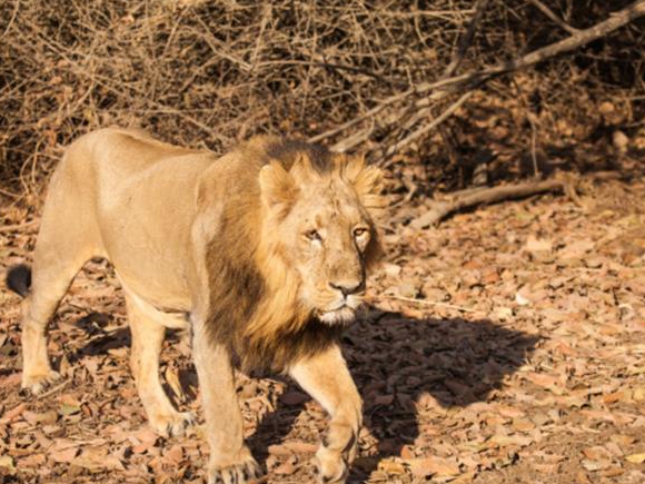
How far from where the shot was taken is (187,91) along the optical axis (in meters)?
18.4

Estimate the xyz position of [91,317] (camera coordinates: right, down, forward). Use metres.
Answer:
(-1.37, 0.45, 14.77)

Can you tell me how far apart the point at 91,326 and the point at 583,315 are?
294 centimetres

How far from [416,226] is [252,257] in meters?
9.02

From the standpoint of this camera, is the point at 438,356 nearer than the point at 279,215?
No

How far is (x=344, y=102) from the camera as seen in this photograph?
20314 millimetres

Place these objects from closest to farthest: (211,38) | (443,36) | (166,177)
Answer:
(166,177) → (211,38) → (443,36)

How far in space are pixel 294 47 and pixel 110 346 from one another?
212 inches

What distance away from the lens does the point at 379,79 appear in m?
18.4

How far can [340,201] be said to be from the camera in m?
9.71

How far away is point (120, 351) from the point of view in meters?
13.8

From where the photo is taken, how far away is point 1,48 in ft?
60.3

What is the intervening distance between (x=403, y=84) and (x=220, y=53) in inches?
75.7

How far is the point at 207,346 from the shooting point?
10.2m

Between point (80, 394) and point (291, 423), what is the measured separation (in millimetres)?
1275

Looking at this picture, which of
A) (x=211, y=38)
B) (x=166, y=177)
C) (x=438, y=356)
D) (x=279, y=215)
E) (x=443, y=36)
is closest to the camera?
(x=279, y=215)

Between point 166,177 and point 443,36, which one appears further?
point 443,36

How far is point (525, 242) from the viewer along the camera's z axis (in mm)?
18047

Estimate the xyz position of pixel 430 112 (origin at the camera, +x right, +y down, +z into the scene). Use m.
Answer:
(0.89, -1.06, 20.41)

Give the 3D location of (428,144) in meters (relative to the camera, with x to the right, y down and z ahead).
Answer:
(0.93, -0.86, 21.78)

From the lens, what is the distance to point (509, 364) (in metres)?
13.4

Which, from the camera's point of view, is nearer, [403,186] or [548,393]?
[548,393]

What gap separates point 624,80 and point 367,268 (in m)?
15.1
